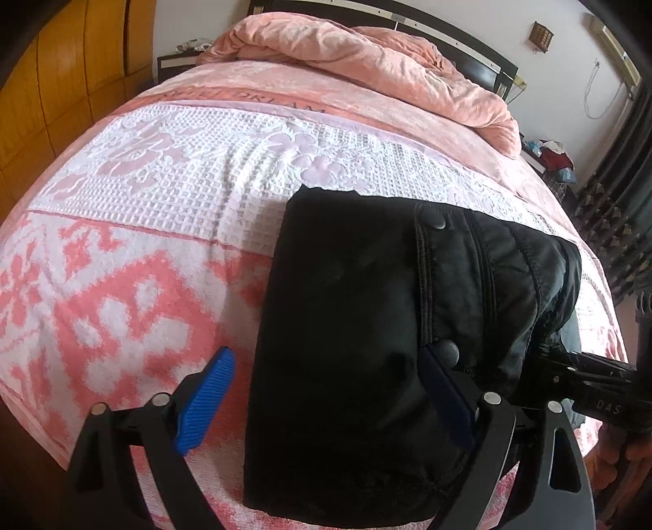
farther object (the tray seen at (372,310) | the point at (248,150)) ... not visible
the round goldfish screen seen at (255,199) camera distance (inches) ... round goldfish screen not found
closest to lens, the bed seen at (162,212) or the point at (265,360) ... point at (265,360)
